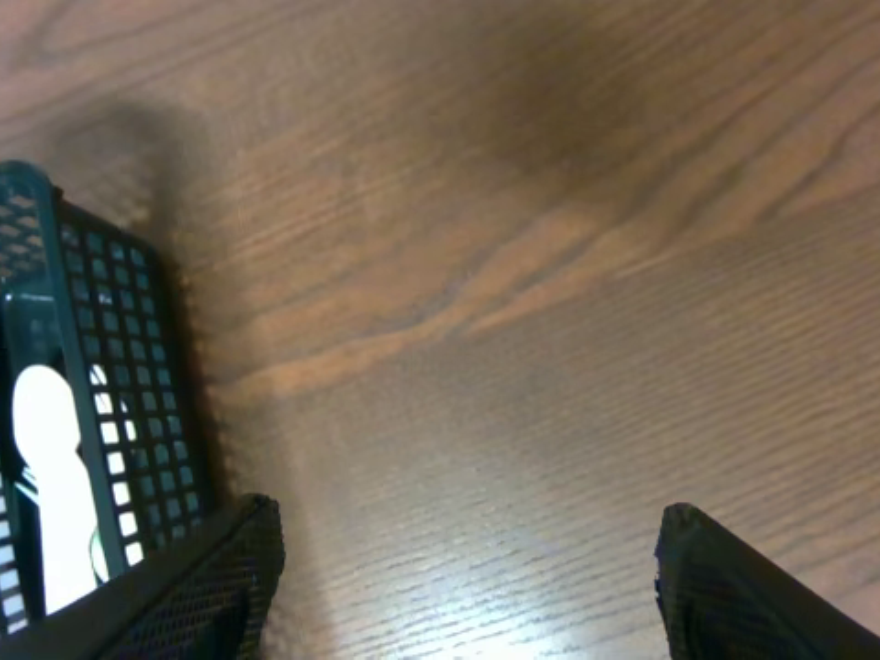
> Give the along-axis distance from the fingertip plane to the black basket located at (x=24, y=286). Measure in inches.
8.9 inches
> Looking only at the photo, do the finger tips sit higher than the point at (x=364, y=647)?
yes
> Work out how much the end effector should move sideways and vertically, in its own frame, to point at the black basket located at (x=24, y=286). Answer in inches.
9.5 inches left, then 1.6 inches down
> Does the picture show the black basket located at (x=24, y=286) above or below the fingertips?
above
